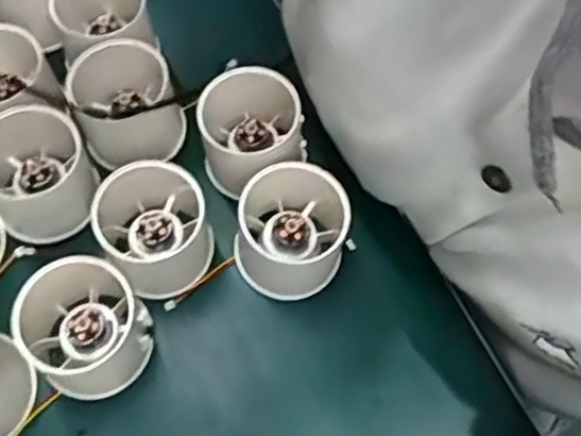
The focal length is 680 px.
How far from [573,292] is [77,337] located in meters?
0.210

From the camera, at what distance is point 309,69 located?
0.315 meters

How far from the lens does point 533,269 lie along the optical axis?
26.1cm

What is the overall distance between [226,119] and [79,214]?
97 millimetres

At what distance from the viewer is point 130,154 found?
37.5 cm

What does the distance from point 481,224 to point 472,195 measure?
0.045ft

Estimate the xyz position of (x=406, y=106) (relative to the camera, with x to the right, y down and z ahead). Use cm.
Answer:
(4.4, -4.2, 25.5)

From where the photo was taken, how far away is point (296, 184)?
355 mm

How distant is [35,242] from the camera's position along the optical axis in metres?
0.356

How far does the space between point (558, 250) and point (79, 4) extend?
284 millimetres

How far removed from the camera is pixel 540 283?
0.261m

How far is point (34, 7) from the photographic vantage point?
36.8 cm

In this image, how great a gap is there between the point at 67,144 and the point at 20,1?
0.083m

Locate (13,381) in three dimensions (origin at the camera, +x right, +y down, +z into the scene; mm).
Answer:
(-132, 77, 325)

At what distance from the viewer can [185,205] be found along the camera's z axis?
35.7cm

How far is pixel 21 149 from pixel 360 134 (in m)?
0.190

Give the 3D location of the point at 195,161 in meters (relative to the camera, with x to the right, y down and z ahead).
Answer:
(-0.054, -0.033, 0.382)

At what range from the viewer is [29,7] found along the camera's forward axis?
1.209 ft
